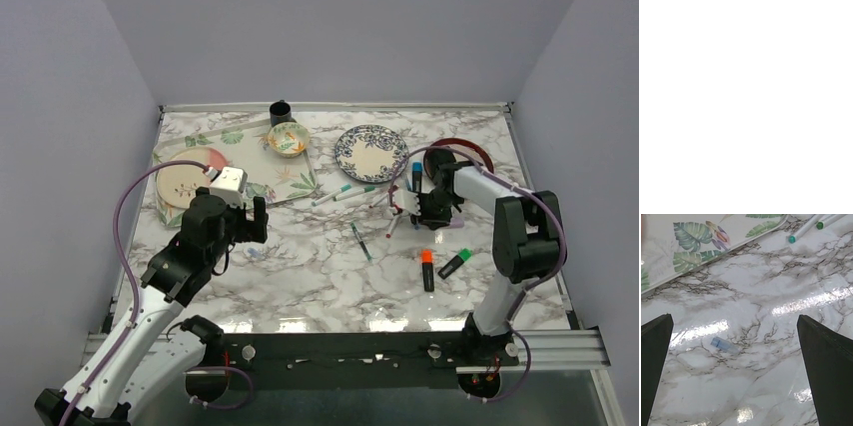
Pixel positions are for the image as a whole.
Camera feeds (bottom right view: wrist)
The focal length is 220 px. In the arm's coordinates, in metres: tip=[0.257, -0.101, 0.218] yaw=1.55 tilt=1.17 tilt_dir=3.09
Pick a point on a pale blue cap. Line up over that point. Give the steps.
Pale blue cap: at (724, 344)
Going straight down, the gripper lands at: (733, 342)
Error right in the image ≈ -0.012 m
Error up in the image ≈ -0.002 m
Image right, in the arm's axes = (cos(yaw), sin(yaw)) = (cos(1.55), sin(1.55)) = (0.021, 1.000)
Image up, in the arm's axes = (-sin(yaw), cos(yaw)) = (-1.000, 0.021)
Move = error right × image right + error up × image up = -0.012 × (0.021, 1.000) + (-0.002) × (-1.000, 0.021) = (0.002, -0.012) m
New position = tip + move = (0.257, -0.101) + (0.002, -0.012) = (0.259, -0.113) m
Distance to move = √(0.002² + (-0.012)²) = 0.012 m
Lined up before moving (within 0.02 m)? 0.012 < 0.02, so yes
